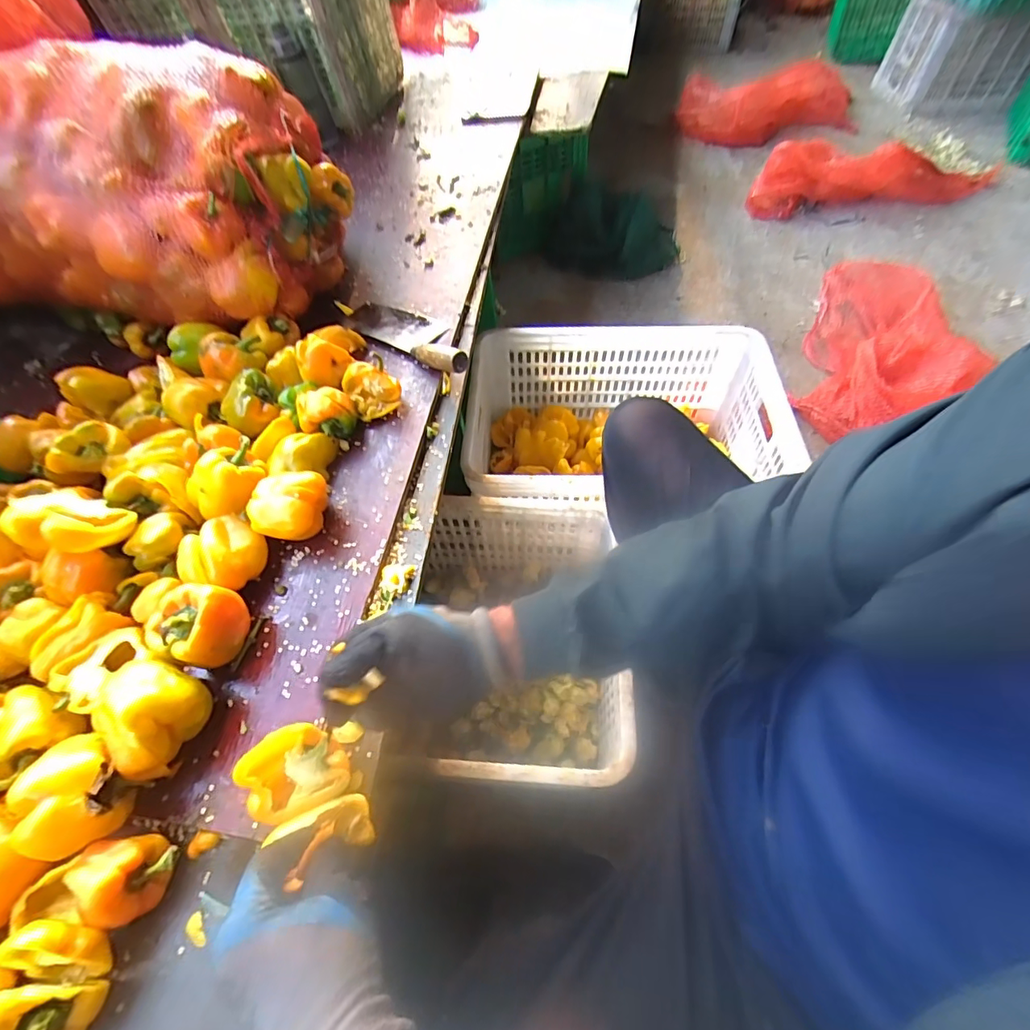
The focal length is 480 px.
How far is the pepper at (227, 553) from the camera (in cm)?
54.1
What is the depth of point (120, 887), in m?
0.35
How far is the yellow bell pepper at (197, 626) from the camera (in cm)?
48.3
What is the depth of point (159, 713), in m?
0.40
